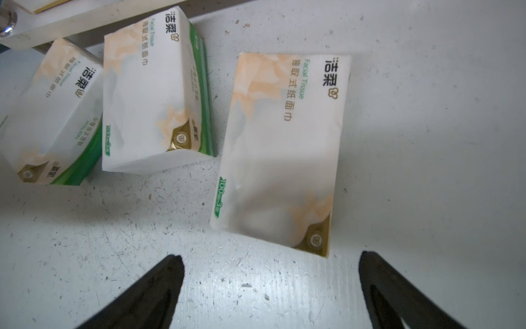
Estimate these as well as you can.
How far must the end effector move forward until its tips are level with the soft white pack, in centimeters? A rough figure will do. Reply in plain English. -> About 7 cm.
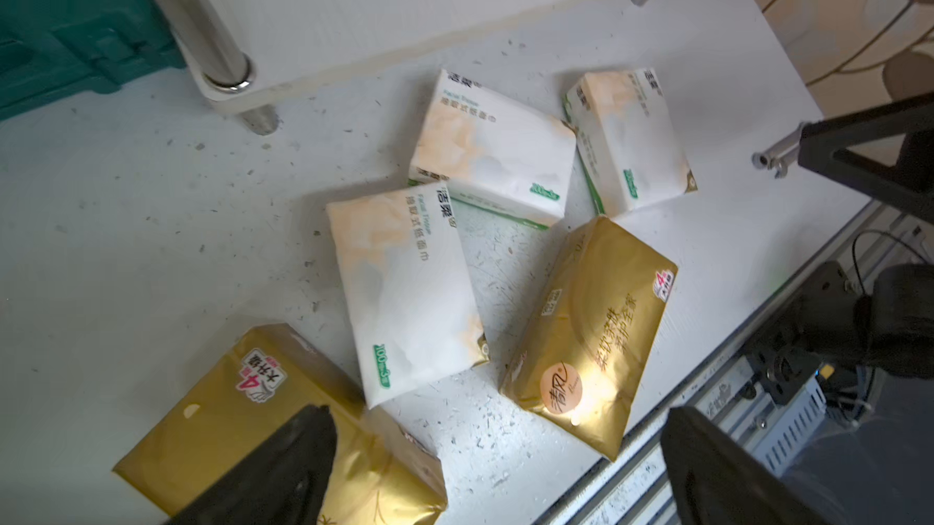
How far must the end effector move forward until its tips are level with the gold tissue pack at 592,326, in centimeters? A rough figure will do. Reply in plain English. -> About 14 cm.
